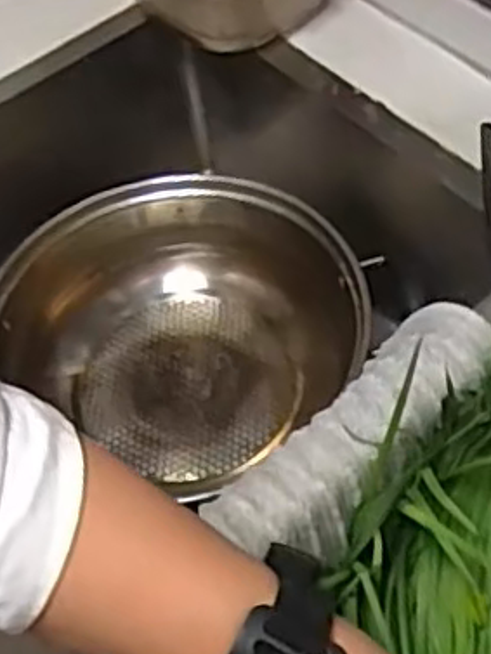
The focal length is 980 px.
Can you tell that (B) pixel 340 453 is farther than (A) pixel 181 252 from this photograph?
No

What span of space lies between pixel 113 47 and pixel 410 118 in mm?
266

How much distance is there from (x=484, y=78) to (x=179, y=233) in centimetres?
28.2

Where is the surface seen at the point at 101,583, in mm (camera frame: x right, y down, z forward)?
(-46, 83, 324)

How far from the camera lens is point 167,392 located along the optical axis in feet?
2.619

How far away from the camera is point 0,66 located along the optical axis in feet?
2.585

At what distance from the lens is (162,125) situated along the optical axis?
0.905 m

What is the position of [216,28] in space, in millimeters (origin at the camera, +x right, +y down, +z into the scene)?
(-22, -229, 754)

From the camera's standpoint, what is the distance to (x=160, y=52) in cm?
82.7

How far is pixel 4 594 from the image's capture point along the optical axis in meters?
0.322

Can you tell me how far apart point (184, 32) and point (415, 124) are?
198 millimetres

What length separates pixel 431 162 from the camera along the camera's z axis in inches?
27.68

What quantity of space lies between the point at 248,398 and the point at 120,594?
47.6 centimetres

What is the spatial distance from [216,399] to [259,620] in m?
0.476

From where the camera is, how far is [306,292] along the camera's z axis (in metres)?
0.843

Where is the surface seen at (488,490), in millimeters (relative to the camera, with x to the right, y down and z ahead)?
(161, 108, 646)

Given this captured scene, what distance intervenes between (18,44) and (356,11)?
0.902 feet

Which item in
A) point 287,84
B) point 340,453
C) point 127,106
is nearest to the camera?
point 340,453

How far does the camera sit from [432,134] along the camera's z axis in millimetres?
716

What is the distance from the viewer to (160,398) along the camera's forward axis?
0.798 meters

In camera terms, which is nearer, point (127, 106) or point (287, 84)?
point (287, 84)

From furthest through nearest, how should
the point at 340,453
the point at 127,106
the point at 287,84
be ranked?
the point at 127,106
the point at 287,84
the point at 340,453

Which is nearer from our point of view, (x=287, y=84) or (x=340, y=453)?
(x=340, y=453)
